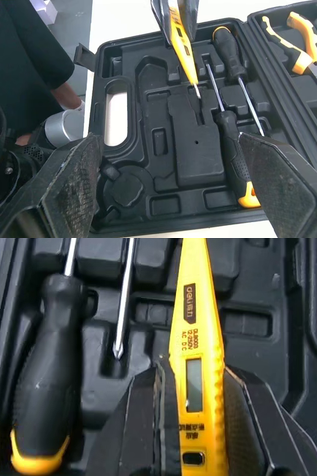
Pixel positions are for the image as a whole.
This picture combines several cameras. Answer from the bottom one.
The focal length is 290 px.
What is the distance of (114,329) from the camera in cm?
12.9

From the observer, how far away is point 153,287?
0.135m

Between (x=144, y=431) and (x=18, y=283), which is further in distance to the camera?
(x=18, y=283)

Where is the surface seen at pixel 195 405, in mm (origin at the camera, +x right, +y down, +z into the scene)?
(12, 15, 89)

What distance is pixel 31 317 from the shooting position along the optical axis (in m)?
0.127

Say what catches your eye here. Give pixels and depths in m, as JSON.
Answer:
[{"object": "yellow tester pen", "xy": [194, 316], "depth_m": 0.104}]

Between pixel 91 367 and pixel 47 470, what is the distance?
0.141ft

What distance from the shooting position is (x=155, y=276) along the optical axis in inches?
5.29

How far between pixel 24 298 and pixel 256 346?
105 mm

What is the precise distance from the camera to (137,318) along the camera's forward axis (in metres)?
0.134

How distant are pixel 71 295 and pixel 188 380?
0.220ft

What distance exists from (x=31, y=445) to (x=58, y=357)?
1.40 inches

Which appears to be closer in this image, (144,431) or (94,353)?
(144,431)

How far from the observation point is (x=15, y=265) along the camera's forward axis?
12.8 cm

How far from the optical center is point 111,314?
133 mm

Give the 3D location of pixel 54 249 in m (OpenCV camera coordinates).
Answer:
(-0.047, -0.048, 0.132)

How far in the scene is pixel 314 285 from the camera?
13.4 cm
